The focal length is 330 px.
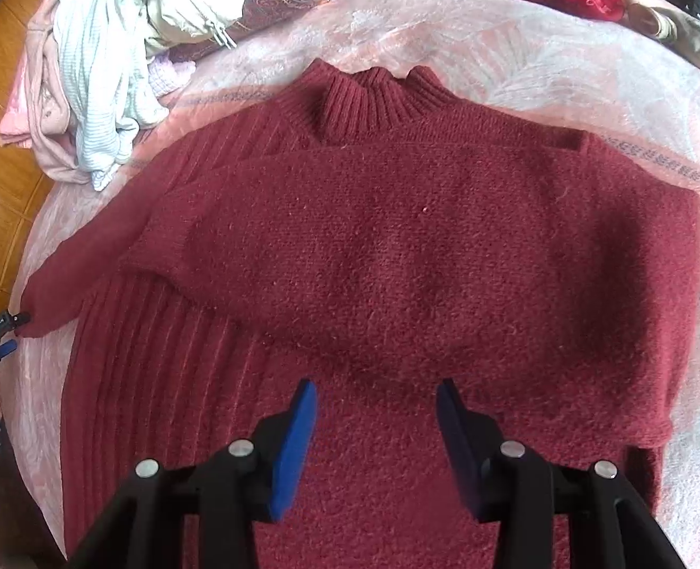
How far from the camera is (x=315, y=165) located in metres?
0.212

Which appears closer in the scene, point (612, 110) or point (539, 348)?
point (539, 348)

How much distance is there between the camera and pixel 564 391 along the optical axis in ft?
0.399

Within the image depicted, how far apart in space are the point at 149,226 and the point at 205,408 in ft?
0.578

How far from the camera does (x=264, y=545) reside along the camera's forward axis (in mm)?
137

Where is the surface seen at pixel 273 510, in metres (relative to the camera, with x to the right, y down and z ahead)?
(-0.019, 0.052, 0.061)

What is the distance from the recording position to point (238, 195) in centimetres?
22.6

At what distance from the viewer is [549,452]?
0.115 meters

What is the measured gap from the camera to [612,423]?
0.106 metres

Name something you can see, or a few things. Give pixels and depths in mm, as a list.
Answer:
- ribbed collar [374,99]: 219 mm
- maroon knit sweater [406,258]: 171 mm

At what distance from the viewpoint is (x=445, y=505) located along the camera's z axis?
123mm

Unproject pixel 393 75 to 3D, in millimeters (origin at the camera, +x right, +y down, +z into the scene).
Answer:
(36, -191, 249)

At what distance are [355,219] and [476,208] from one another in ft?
0.228

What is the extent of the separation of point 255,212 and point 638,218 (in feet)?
0.790

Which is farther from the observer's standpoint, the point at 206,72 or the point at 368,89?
the point at 206,72

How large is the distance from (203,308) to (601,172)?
0.266 metres

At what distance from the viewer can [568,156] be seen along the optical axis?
0.149 metres

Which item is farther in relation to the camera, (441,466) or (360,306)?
(360,306)
